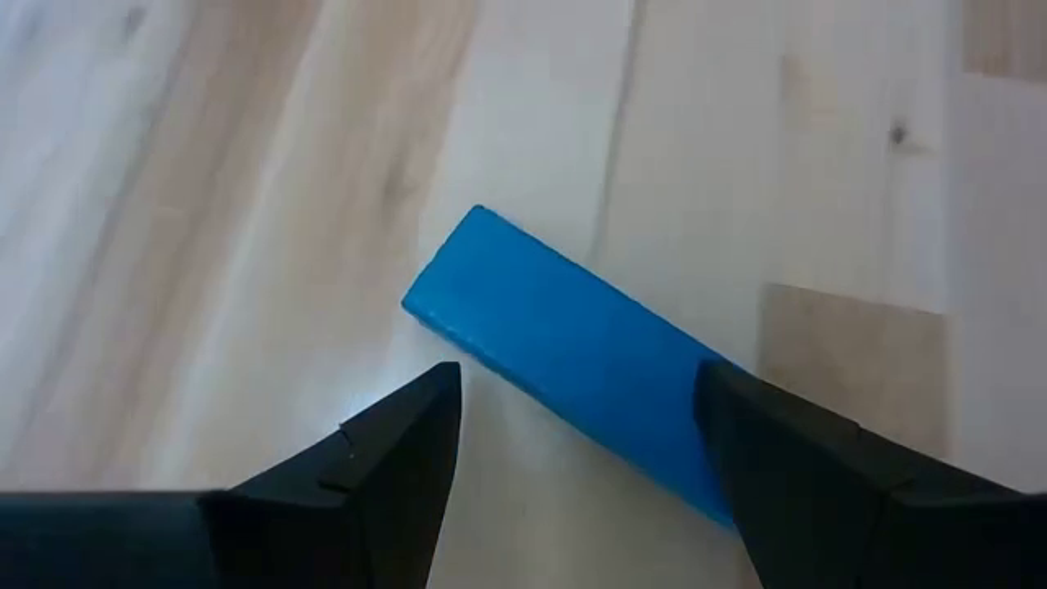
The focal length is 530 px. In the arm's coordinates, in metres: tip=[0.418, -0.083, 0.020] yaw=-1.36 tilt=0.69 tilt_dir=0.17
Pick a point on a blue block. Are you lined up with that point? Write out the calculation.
Blue block: pixel (557, 336)
Spot straight below the gripper: (577, 392)
Error right in the image ≈ -0.005 m
Error up in the image ≈ 0.010 m
Image right, in the arm's axes = (cos(yaw), sin(yaw)) = (cos(-1.36), sin(-1.36)) = (0.209, -0.978)
Image up, in the arm's axes = (-sin(yaw), cos(yaw)) = (0.978, 0.209)
Move = error right × image right + error up × image up = -0.005 × (0.209, -0.978) + 0.010 × (0.978, 0.209) = (0.009, 0.007) m
Target = tip + move = (0.418, -0.083) + (0.009, 0.007) = (0.427, -0.076) m
Distance to move = √(0.009² + 0.007²) = 0.011 m
Lined up (within 0.02 m)? 0.011 < 0.02, so yes
